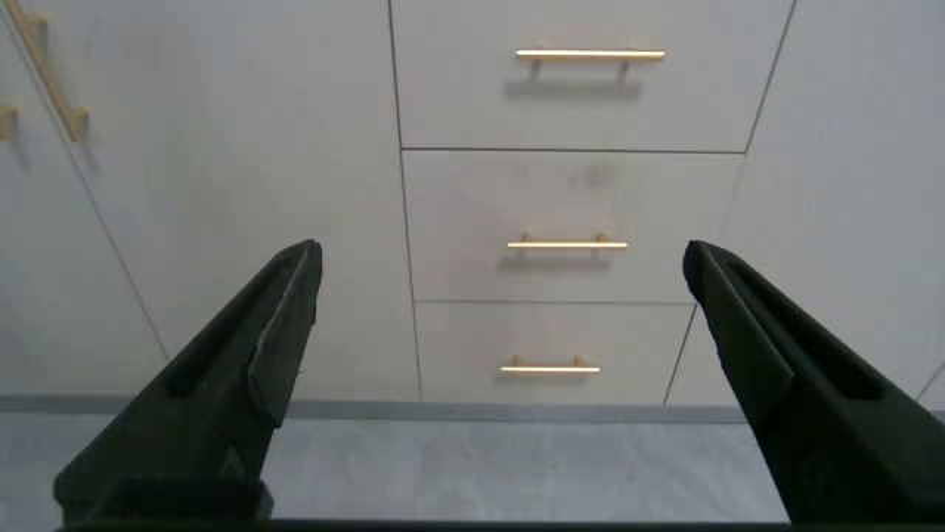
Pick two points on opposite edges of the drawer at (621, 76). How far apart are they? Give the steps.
Real size ≈ 41.9 cm
Edges: (397, 76), (768, 76)
Size in pixels = 768 − 397 = 371 px
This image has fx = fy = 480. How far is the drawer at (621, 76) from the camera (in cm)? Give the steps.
Depth = focal length × real size / size in pixels = 480 × 41.9 / 371 = 54.2 cm
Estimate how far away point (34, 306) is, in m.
0.725
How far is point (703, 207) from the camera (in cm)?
63.6
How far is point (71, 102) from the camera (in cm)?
54.9
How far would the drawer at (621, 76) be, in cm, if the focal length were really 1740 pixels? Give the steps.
Depth = focal length × real size / size in pixels = 1740 × 41.9 / 371 = 196.5 cm
